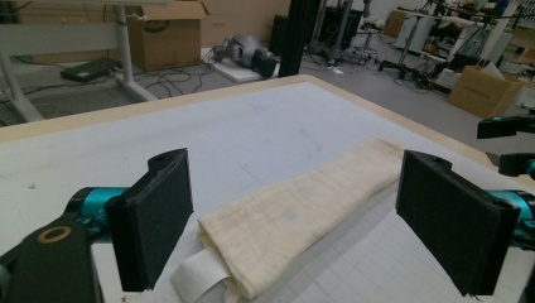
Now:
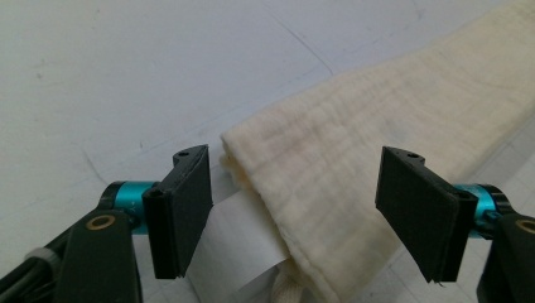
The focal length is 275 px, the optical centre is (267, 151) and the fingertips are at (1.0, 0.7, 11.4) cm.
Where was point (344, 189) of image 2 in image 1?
[260, 243]
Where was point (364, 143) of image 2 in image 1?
[273, 221]
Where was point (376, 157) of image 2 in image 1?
[280, 228]
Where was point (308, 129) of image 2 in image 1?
[242, 215]
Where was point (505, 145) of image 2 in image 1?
[363, 220]
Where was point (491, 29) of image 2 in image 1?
[353, 156]
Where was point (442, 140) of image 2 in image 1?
[313, 216]
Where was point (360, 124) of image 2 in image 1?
[271, 211]
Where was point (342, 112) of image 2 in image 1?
[261, 206]
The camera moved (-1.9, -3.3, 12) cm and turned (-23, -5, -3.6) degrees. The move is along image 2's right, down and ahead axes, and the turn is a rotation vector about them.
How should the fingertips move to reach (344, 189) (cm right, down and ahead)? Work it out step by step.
In image 1: (260, 243)
Lens distortion: small
Corrected for the turn = (260, 243) rotated by (23, 5, 3.6) degrees = (282, 130)
Disparity in x = 282 - 344 = -62 px
Pixels from centre = 282 - 267 = 15 px
Depth = (focal length * move right - pixels from centre * move ahead) / disparity = (275 * (-1.9) - 15 * 12) / (-62) = (-522.5 - 180) / (-62) = -702.5 / (-62) = 11.3 cm
Right of the camera = (x - centre x) * depth / focal length = (344 - 267) * 11.3 / 275 = 3.2 cm
Down from the camera = (y - centre y) * depth / focal length = (189 - 151) * 11.3 / 275 = 1.6 cm
Offset = (right, down, depth) - fingertips = (3.2, 1.6, 11.3) - (1.0, 0.7, 11.4) = (2.2, 0.9, -0.1) cm
Between the fingers? maybe
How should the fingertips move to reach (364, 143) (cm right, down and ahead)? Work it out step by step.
In image 1: (273, 221)
Lens distortion: small
Corrected for the turn = (273, 221) rotated by (23, 5, 3.6) degrees = (296, 110)
Disparity in x = 296 - 364 = -68 px
Pixels from centre = 296 - 267 = 29 px
Depth = (focal length * move right - pixels from centre * move ahead) / disparity = (275 * (-1.9) - 29 * 12) / (-68) = (-522.5 - 348) / (-68) = -870.5 / (-68) = 12.8 cm
Right of the camera = (x - centre x) * depth / focal length = (364 - 267) * 12.8 / 275 = 4.5 cm
Down from the camera = (y - centre y) * depth / focal length = (143 - 151) * 12.8 / 275 = -0.4 cm
Offset = (right, down, depth) - fingertips = (4.5, -0.4, 12.8) - (1.0, 0.7, 11.4) = (3.5, -1.1, 1.4) cm
Between the fingers? no
